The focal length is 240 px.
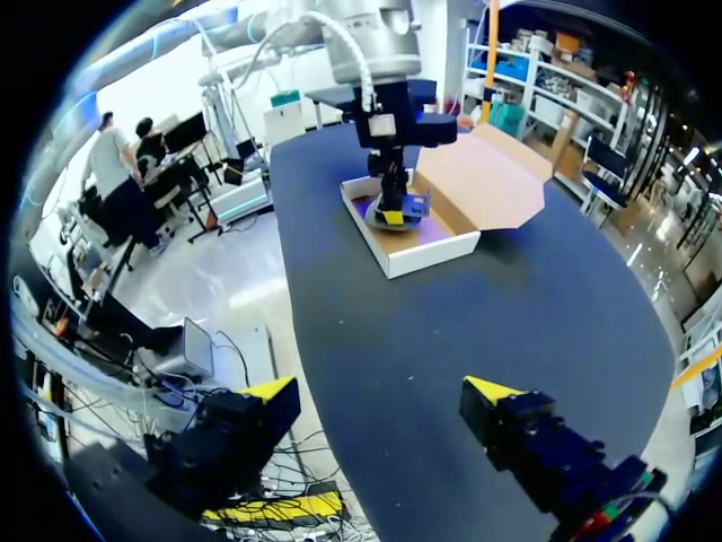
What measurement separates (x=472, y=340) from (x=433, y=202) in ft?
0.803

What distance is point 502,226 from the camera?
11.12 inches

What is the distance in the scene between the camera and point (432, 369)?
24.0 centimetres

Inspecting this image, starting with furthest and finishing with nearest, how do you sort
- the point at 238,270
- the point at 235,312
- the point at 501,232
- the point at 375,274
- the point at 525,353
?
the point at 238,270 → the point at 235,312 → the point at 501,232 → the point at 375,274 → the point at 525,353

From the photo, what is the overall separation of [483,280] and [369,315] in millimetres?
163

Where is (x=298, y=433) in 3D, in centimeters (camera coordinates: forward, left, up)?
(76.6, 30.8, -55.9)

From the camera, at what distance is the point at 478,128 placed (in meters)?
0.344

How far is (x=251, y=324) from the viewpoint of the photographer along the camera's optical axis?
3.319ft

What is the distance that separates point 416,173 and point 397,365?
0.341 m

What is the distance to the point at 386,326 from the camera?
10.69 inches

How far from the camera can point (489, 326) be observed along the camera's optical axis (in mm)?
265

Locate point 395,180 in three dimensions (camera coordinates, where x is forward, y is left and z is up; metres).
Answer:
(0.258, -0.022, 0.130)

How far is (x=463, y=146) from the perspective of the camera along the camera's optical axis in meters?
0.355

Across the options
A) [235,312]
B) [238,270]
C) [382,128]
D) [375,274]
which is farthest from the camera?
[238,270]

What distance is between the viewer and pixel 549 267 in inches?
12.50

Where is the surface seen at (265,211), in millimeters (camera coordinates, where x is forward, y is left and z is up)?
(1660, 887, 621)

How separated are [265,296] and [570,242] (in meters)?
1.329

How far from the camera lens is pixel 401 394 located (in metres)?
0.227

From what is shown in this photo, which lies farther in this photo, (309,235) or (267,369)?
(267,369)

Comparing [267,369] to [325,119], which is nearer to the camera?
[267,369]

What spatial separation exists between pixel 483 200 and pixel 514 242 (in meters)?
0.100

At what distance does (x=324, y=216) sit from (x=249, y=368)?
82.1cm

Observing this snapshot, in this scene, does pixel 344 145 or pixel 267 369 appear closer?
pixel 344 145
